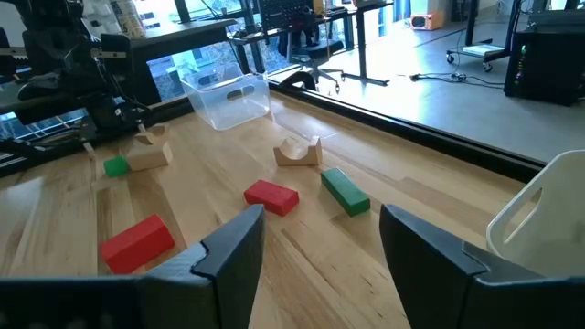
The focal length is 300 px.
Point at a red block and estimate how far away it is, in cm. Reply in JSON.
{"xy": [144, 240], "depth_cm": 29.8}
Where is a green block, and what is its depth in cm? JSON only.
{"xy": [352, 197], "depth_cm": 31.9}
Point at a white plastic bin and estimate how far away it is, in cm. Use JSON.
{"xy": [543, 246], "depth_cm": 24.1}
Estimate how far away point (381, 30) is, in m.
4.865
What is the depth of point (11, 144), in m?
0.550
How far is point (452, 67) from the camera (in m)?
3.308
